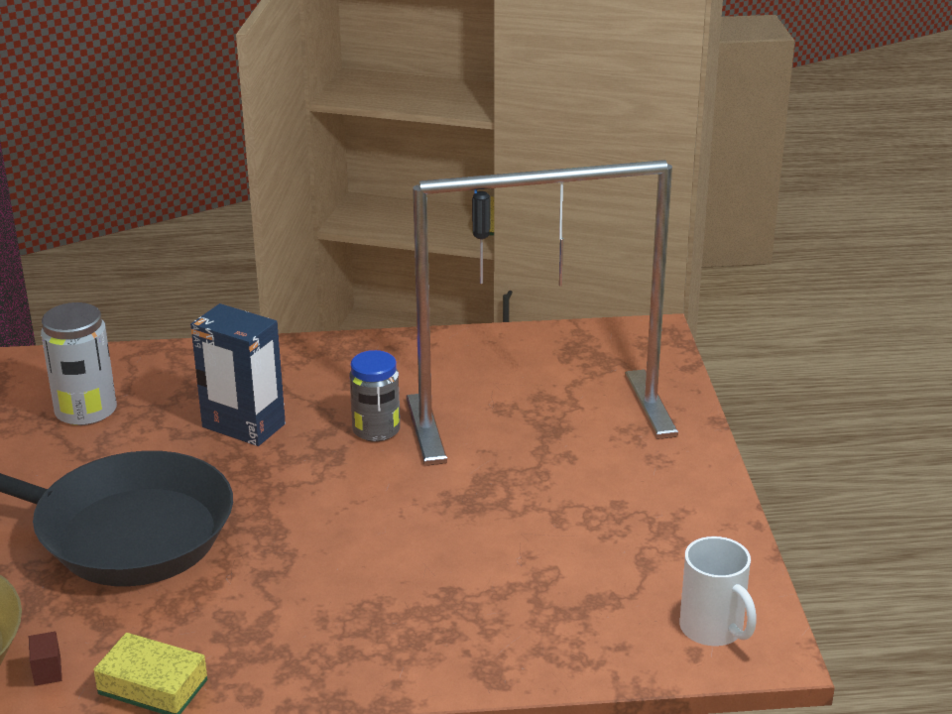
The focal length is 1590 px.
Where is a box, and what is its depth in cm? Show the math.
Pixel: (238, 374)
Edge pixels: (232, 307), (243, 441)
Apparent size = sqrt((243 - 232)^2 + (441 - 307)^2) = 134 px
Real size: about 18.0 cm
Distance from the camera = focal length * real size / apparent size = 1590 * 18.0 / 134 = 213.6 cm
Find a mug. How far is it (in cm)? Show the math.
Pixel: (716, 592)
Edge pixels: (715, 644), (724, 538)
Apparent size = sqrt((724 - 715)^2 + (644 - 538)^2) = 106 px
Real size: about 11.9 cm
Distance from the camera = focal length * real size / apparent size = 1590 * 11.9 / 106 = 178.5 cm
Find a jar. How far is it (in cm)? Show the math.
Pixel: (78, 363)
Edge pixels: (68, 304), (88, 424)
Apparent size = sqrt((88 - 68)^2 + (424 - 304)^2) = 122 px
Real size: about 16.5 cm
Distance from the camera = focal length * real size / apparent size = 1590 * 16.5 / 122 = 215.0 cm
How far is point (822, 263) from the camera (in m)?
4.294
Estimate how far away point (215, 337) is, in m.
2.069
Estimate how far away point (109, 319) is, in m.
4.052
